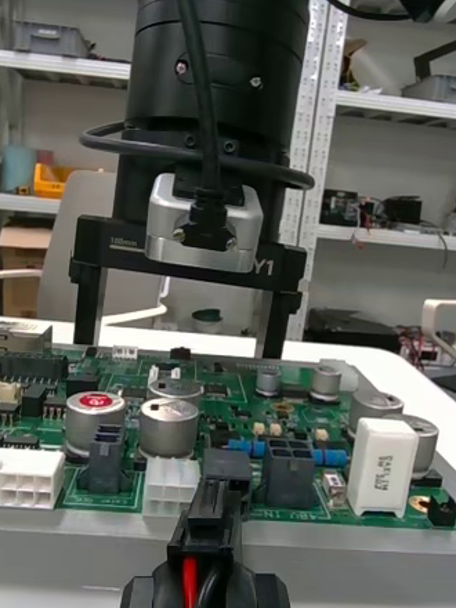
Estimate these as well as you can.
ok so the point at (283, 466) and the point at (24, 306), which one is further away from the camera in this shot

the point at (24, 306)

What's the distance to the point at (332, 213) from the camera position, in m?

2.43 metres

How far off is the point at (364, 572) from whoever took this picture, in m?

0.13 metres

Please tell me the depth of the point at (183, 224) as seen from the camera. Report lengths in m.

0.19 metres

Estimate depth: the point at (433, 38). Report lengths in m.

2.75 metres

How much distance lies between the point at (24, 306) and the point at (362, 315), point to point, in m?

1.67 metres

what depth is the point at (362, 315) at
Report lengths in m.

2.83 metres

